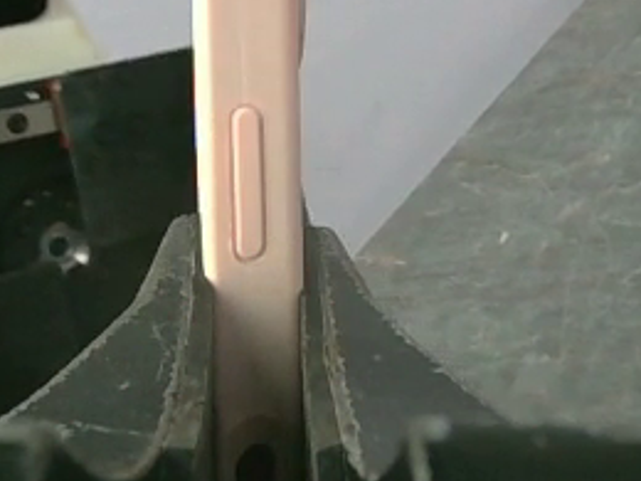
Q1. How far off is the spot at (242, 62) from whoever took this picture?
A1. About 10.7 centimetres

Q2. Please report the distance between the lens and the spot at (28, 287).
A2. About 26.0 centimetres

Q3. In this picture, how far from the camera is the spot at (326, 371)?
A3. About 9.2 centimetres

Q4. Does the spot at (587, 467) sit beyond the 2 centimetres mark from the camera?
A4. Yes

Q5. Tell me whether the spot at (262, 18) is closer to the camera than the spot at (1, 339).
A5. Yes

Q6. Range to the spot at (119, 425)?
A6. About 7.8 centimetres

